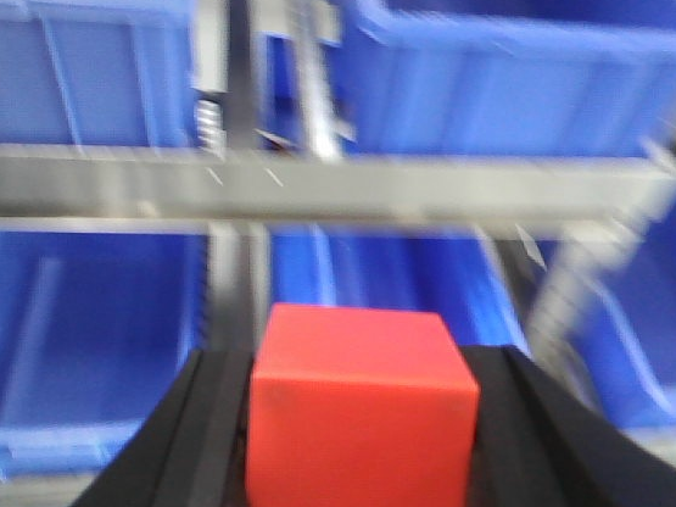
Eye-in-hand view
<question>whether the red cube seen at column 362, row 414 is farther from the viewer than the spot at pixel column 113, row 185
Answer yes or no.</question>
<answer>No.</answer>
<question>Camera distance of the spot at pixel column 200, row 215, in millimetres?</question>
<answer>657 millimetres, roughly.</answer>
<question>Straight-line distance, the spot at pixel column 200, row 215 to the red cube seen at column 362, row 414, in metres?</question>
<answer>Best guess: 0.591 metres.</answer>
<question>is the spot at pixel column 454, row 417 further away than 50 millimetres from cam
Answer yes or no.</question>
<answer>Yes.</answer>
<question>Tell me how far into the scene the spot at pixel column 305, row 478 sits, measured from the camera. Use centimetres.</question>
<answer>9.4 centimetres.</answer>
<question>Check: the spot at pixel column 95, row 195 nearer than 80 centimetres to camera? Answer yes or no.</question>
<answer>Yes.</answer>
